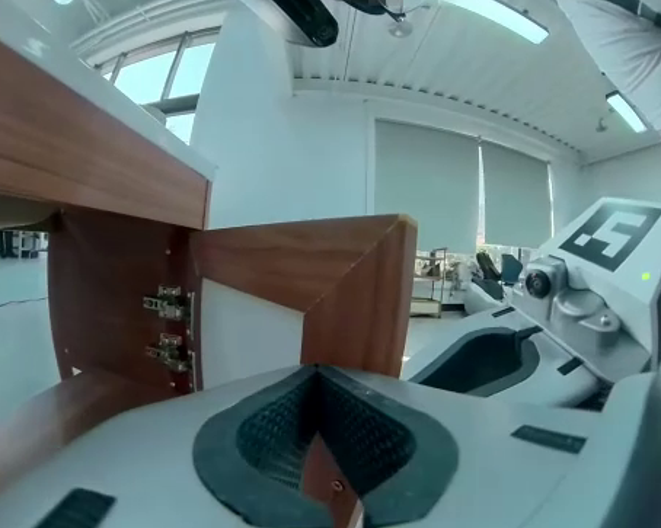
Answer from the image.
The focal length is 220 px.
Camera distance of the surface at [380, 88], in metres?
In this image, the depth of the surface at [380, 88] is roughly 2.63 m.
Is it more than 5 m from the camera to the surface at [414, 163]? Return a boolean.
False
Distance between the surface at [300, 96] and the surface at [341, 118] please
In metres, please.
The estimated distance from the surface at [341, 118] to the surface at [300, 96] is 0.68 m.
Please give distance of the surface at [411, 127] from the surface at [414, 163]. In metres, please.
Taking depth into account, the surface at [411, 127] and the surface at [414, 163] are 0.61 m apart.
